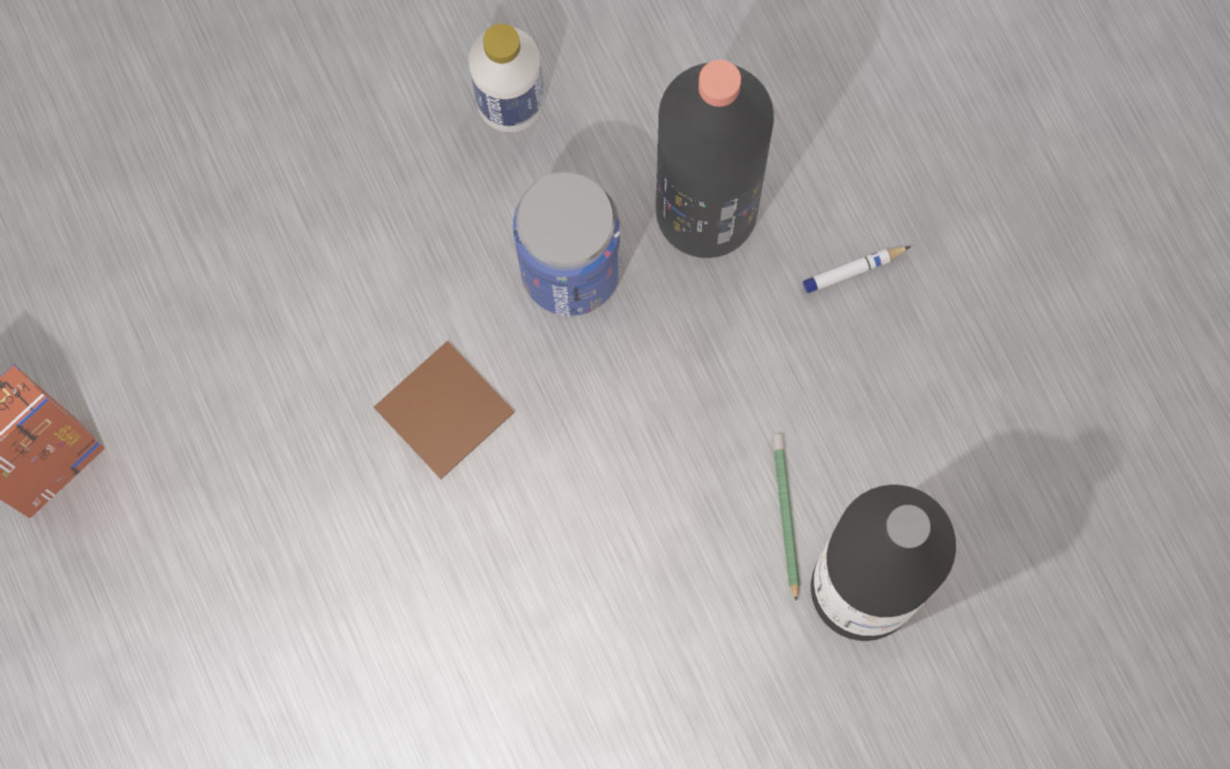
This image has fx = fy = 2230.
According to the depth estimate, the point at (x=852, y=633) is 1.80 m from the camera.
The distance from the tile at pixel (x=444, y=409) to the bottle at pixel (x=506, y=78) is 0.28 m.
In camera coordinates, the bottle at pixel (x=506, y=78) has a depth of 1.84 m.
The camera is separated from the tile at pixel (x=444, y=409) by 1.88 m.
